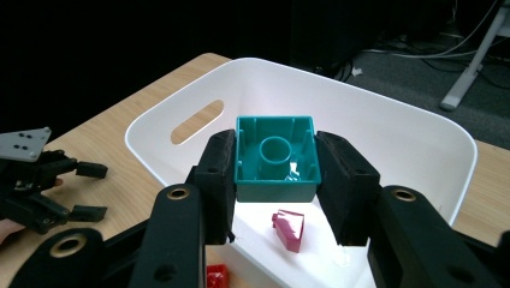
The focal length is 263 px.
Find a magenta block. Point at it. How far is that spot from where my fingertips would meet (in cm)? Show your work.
Where the fingertips would meet: at (275, 158), depth ≈ 11.2 cm
Magenta block: at (289, 230), depth ≈ 27.6 cm
Ahead = object depth - fingertip depth = 27.6 - 11.2 = 16.4 cm
Right of the fingertips ≈ 2.8 cm
Down from the fingertips ≈ 8.6 cm
Total distance = √(ahead² + right² + down²) = √(16.4² + 2.8² + 8.6²) = 18.7 cm
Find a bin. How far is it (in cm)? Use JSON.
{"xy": [361, 90], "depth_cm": 24.5}
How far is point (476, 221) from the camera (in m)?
0.290
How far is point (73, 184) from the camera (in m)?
0.411
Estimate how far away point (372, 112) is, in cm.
24.8
